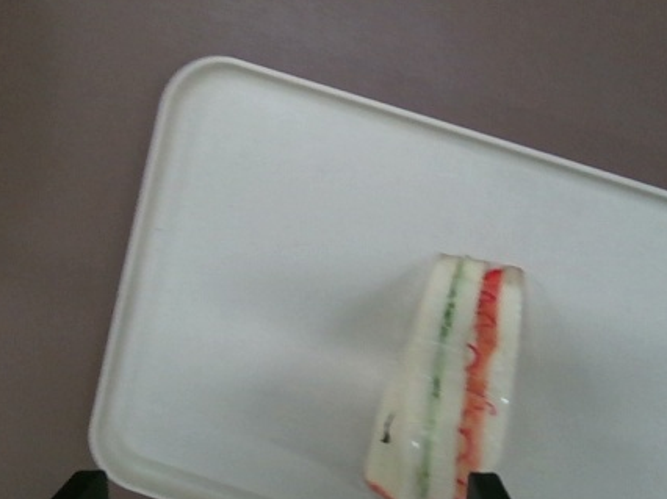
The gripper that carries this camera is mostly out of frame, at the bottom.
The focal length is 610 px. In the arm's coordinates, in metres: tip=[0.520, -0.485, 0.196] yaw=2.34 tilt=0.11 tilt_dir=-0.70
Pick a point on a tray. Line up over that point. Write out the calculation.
Tray: pixel (299, 204)
Spot straight below the gripper: (351, 319)
Offset right in the picture ≈ -0.028 m
Offset up in the picture ≈ 0.066 m
Picture right, in the arm's axes = (cos(yaw), sin(yaw)) = (cos(2.34), sin(2.34)) = (-0.696, 0.718)
Picture up, in the arm's axes = (-sin(yaw), cos(yaw)) = (-0.718, -0.696)
Move = offset right × picture right + offset up × picture up = -0.028 × (-0.696, 0.718) + 0.066 × (-0.718, -0.696) = (-0.028, -0.066) m
Goal = tip + move = (0.520, -0.485) + (-0.028, -0.066) = (0.492, -0.551) m
Distance to move = √((-0.028)² + (-0.066)²) = 0.072 m
Lined up already (within 0.02 m)? 0.072 ≥ 0.02, so no
